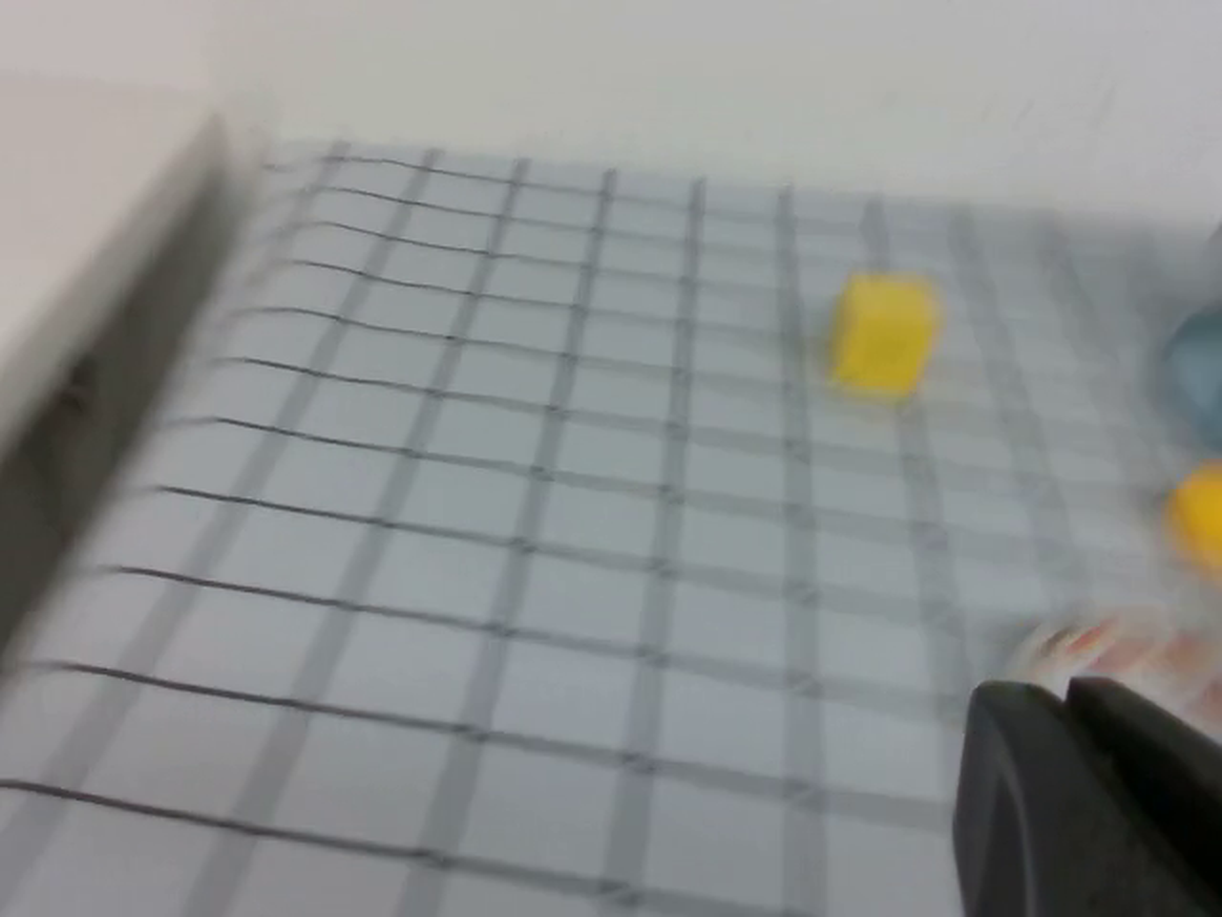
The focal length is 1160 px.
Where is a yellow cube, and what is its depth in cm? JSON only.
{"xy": [888, 319], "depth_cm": 48.1}
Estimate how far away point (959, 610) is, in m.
0.401
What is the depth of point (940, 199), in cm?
66.7
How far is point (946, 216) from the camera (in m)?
0.667
